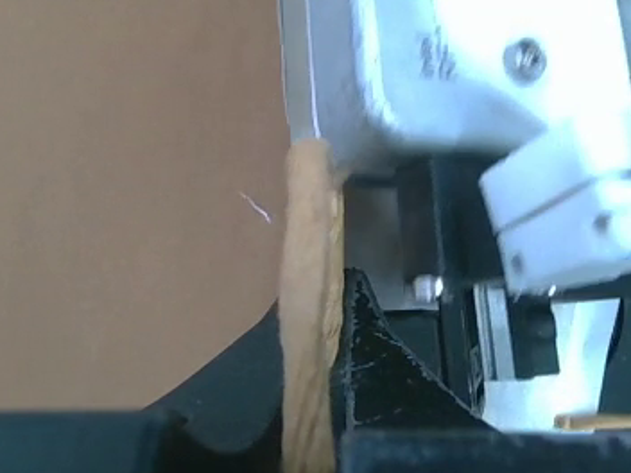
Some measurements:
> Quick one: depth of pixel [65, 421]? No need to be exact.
4 cm
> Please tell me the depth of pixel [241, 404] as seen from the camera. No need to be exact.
8 cm
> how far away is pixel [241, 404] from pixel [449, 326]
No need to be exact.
6 cm
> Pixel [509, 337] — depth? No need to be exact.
14 cm
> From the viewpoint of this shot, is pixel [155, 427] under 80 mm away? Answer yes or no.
yes
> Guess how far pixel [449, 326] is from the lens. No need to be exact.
14 cm
